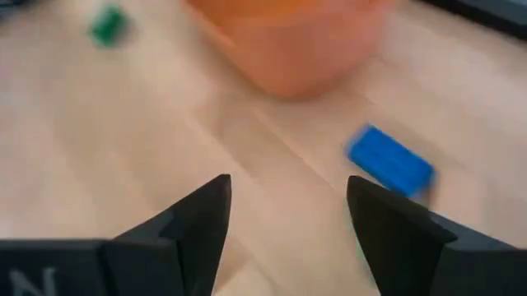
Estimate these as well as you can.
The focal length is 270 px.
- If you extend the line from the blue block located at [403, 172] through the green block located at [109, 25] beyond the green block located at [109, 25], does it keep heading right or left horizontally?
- Left
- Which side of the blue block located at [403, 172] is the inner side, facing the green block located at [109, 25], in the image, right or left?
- Left
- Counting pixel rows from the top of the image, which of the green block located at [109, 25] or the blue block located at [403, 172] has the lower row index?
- The green block
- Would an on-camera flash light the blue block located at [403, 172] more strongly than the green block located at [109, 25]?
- Yes
